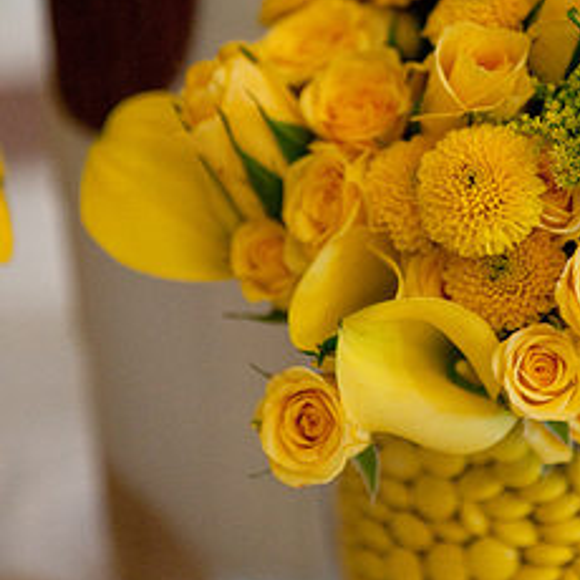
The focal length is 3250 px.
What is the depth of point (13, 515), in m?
1.09
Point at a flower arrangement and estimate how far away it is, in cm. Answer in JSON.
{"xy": [551, 147], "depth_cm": 82.4}
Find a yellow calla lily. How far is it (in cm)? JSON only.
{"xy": [155, 195], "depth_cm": 89.4}
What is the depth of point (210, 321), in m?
1.00
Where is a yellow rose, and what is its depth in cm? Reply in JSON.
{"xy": [238, 119], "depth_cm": 86.7}
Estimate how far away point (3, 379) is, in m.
1.18
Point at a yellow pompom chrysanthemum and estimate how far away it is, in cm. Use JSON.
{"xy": [480, 190], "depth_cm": 81.6}
